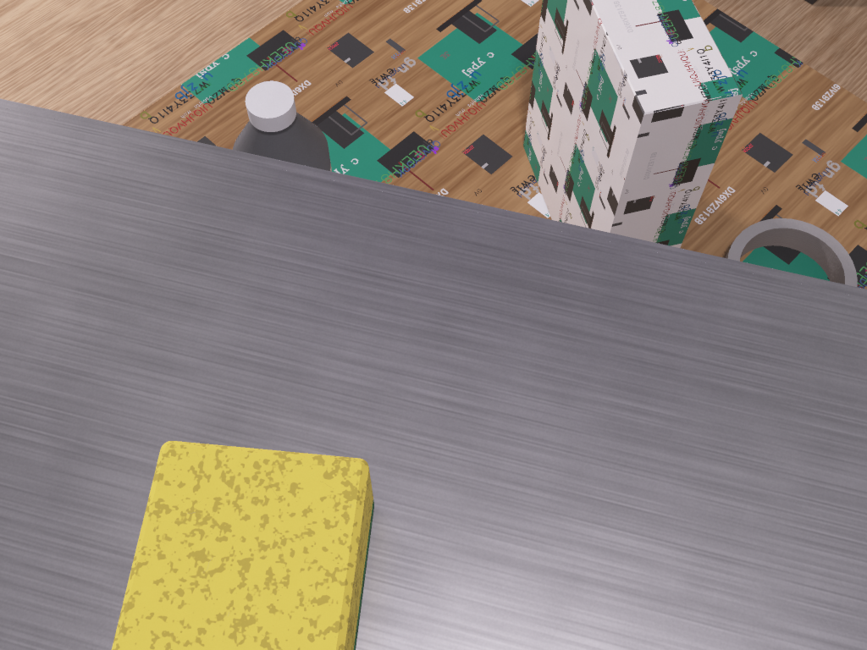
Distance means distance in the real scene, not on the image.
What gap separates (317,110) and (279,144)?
0.209 meters

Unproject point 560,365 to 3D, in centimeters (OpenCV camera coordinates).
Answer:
(4.4, 1.4, 34.4)

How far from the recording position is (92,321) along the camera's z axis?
1.154 feet

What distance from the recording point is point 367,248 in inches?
14.44

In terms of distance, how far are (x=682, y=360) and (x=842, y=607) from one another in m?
0.093

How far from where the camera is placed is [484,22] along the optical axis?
87.5 centimetres

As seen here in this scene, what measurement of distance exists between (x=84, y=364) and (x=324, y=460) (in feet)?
0.354

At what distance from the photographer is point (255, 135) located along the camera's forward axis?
629mm

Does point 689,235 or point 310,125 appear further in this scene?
point 689,235

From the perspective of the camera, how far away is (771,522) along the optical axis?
31.8 cm

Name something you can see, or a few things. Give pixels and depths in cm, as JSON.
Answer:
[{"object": "box", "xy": [626, 114], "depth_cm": 56.8}]

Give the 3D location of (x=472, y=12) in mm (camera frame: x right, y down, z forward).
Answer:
(34, -277, 881)

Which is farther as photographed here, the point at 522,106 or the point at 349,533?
the point at 522,106

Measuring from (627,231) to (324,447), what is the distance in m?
0.373

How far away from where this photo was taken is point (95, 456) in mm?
327

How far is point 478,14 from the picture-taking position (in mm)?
880

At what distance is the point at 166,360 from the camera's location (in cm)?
34.4

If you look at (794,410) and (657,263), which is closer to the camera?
(794,410)
